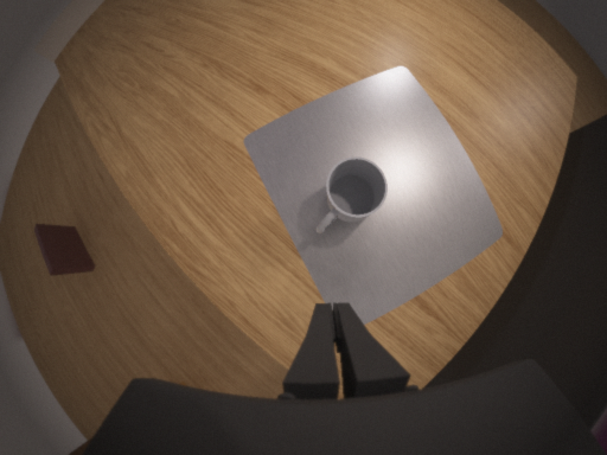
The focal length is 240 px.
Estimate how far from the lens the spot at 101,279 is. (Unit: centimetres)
146.5 cm
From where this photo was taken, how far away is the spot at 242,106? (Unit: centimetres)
40.0 cm
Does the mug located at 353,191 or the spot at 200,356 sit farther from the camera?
the spot at 200,356
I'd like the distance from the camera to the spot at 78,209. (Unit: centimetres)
153.7 cm
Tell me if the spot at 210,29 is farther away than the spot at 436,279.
yep
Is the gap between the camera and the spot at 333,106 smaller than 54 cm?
yep
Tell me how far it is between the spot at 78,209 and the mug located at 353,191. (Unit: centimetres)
241.4 cm
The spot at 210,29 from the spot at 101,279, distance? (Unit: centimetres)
196.9 cm
